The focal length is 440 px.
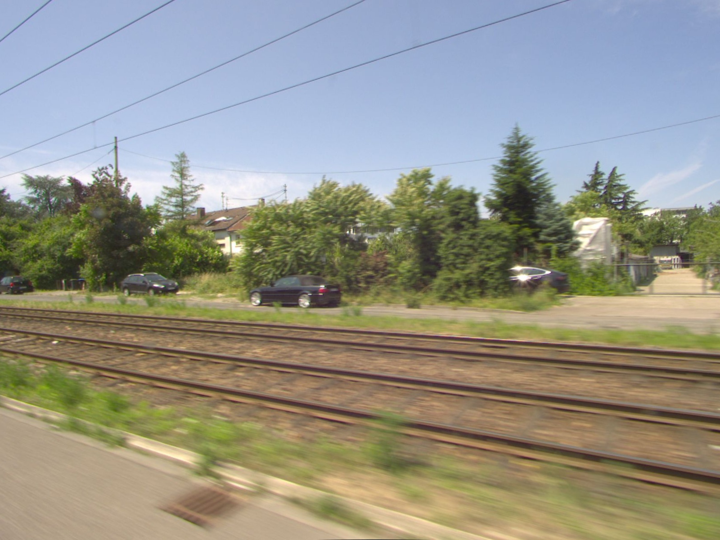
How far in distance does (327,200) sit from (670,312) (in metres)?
14.6

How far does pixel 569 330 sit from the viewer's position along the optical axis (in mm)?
9484

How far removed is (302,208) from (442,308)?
9.34m

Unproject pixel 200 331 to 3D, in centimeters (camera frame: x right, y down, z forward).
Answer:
(-402, 149, 1126)

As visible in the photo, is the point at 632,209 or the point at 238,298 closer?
the point at 238,298

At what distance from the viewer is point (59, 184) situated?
76038mm

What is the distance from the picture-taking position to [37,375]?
6927 mm

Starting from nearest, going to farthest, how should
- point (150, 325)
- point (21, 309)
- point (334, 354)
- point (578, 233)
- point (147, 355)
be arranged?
point (334, 354) < point (147, 355) < point (150, 325) < point (21, 309) < point (578, 233)

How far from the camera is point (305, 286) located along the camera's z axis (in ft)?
61.1

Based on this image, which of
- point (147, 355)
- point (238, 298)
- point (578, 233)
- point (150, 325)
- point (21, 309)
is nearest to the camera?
point (147, 355)

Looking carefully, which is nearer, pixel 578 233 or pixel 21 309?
pixel 21 309

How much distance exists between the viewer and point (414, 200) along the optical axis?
18407 mm

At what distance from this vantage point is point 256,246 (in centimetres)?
2352

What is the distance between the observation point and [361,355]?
790 centimetres

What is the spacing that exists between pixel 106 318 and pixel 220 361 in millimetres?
9934

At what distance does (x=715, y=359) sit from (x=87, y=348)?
11.8 meters

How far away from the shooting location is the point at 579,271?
848 inches

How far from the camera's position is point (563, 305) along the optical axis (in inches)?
670

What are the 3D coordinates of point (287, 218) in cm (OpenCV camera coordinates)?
(-370, -258, 2289)

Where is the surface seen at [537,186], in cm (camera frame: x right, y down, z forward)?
(1008, -458, 2487)

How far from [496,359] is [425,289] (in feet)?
39.4

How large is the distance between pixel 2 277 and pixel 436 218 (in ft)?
158

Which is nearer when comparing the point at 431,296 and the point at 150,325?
the point at 150,325
